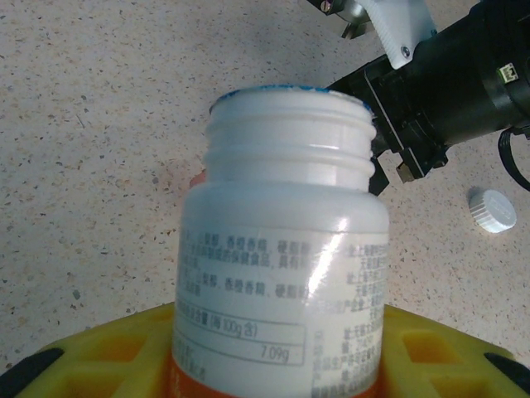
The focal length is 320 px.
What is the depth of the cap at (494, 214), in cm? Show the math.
Physical size ≈ 4.2 cm
Opposite edges: (483, 191), (503, 231)
Apparent size = √((503 - 483)² + (231 - 191)²) = 45 px
Depth = focal length · physical size / apparent size = 320 · 4.2 / 45 = 29.9 cm
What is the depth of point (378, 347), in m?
0.06
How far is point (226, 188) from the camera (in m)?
0.06
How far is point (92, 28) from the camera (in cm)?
26.5
